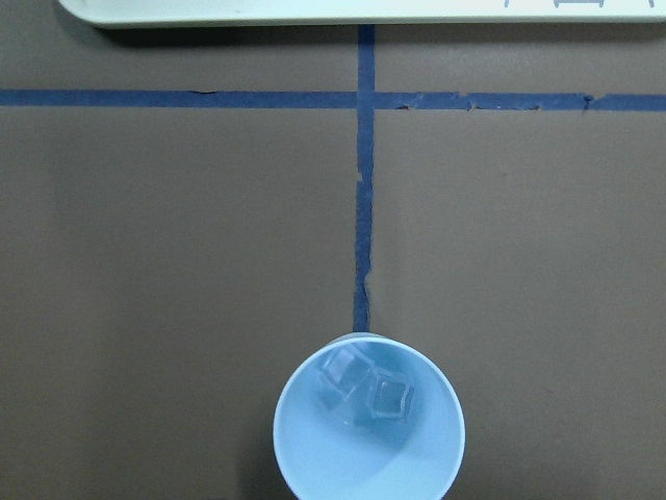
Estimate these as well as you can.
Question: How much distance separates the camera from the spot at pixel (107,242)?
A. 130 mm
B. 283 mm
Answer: B

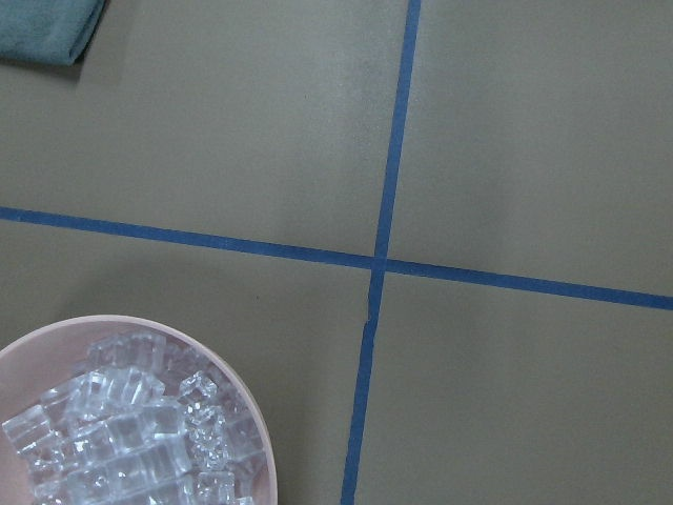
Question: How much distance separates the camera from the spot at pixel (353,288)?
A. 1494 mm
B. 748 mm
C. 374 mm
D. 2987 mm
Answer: C

